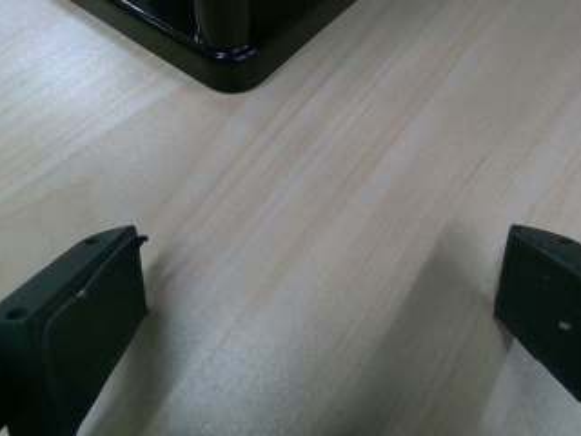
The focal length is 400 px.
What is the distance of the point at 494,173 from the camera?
0.393ft

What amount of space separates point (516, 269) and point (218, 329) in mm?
68

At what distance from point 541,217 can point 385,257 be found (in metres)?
0.048

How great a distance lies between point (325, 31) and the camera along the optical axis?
0.484 ft

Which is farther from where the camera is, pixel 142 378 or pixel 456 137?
pixel 456 137

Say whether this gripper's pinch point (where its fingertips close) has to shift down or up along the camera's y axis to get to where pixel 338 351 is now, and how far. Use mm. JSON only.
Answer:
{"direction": "down", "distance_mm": 24}

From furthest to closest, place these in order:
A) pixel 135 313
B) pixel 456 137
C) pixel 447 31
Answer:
pixel 447 31
pixel 456 137
pixel 135 313

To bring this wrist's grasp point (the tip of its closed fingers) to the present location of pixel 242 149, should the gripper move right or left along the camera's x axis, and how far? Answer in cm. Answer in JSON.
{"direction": "left", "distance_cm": 2.2}

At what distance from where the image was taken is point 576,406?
9.1 cm

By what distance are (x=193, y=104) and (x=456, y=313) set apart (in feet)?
0.330

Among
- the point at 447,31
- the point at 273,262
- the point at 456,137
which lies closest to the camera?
the point at 273,262

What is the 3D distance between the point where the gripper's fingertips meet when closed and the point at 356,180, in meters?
0.023

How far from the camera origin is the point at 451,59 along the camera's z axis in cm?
14.3

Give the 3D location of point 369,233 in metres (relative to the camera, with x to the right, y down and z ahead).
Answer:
(0.022, 0.004, 0.109)

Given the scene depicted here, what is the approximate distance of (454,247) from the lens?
0.354 feet

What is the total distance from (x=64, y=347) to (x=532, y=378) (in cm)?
9.9

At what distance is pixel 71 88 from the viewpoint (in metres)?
0.131

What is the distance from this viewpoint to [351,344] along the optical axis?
96mm

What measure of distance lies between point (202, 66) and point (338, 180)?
58 mm

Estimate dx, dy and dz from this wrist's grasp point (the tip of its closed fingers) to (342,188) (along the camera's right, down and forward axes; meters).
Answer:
(0.008, -0.016, 0.002)

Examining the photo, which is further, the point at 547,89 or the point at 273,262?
the point at 547,89

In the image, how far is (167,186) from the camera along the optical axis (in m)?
0.115

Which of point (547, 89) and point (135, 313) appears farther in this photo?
point (547, 89)

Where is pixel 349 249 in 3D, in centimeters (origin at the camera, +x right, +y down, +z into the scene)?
(1.6, 0.9, 10.7)

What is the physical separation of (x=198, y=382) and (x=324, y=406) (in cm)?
2.9

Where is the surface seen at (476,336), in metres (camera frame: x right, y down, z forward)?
(0.046, 0.029, 0.097)

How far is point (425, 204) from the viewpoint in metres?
0.114
